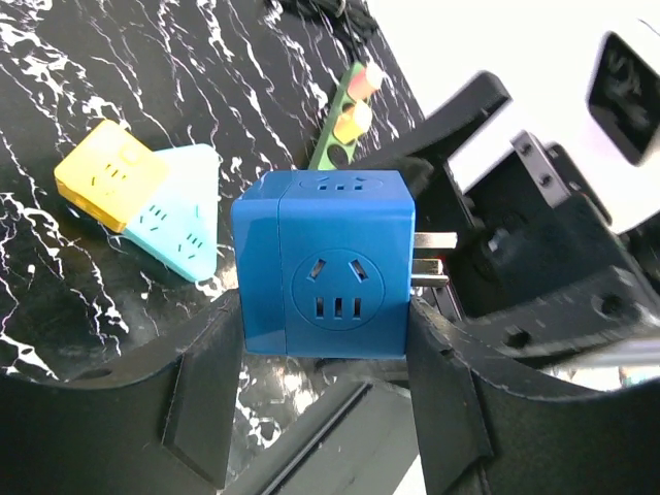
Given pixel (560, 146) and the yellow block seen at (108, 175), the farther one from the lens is the yellow block seen at (108, 175).
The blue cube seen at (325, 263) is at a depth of 13.1 centimetres.
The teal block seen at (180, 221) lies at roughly 37.9 centimetres from the camera.
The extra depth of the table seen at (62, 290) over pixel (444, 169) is 11.5 centimetres.
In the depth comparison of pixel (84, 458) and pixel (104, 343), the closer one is pixel (84, 458).
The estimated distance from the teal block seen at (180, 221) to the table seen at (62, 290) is 11.3 centimetres.
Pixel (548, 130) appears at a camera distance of 71.0 centimetres.
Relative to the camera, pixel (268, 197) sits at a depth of 13.0 centimetres.
